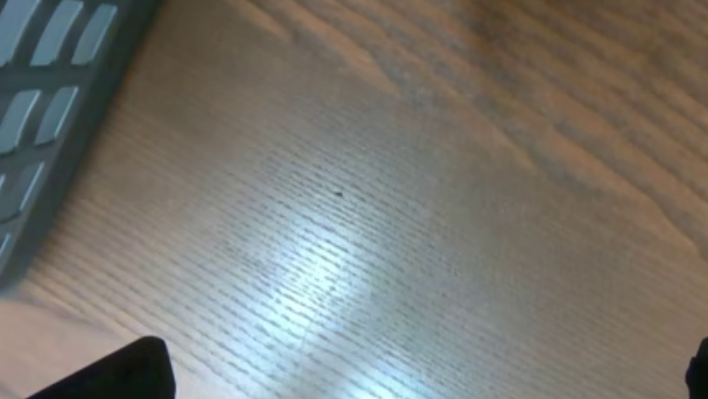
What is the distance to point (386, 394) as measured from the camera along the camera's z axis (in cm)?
28.2

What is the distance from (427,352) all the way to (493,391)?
40 millimetres

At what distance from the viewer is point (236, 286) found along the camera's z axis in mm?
286

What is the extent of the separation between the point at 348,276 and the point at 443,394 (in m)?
0.079

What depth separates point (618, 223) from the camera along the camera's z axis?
242mm

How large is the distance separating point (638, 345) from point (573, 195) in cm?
8.3

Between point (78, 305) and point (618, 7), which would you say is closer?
point (618, 7)

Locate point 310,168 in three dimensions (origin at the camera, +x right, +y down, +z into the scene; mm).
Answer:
(-20, -15, 266)

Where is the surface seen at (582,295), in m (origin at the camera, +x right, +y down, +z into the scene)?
(0.112, 0.048, 0.252)

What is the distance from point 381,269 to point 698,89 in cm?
17.2

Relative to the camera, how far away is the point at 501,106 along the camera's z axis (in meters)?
0.243

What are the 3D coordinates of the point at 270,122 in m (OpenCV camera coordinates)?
(-0.039, -0.037, 0.266)

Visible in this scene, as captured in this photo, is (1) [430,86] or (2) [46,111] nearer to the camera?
(2) [46,111]

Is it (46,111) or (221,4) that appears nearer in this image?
(46,111)

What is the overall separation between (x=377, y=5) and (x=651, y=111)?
0.136 metres

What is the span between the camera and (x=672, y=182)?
9.19 inches

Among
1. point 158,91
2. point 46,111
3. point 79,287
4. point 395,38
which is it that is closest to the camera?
point 46,111

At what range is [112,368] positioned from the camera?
0.086 metres

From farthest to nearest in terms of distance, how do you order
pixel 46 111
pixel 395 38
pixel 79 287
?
pixel 79 287 > pixel 395 38 > pixel 46 111

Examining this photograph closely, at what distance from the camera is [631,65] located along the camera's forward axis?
0.228 m

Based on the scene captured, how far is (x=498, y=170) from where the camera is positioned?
9.79 inches

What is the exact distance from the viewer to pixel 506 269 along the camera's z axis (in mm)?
257

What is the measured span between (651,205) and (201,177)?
220 mm
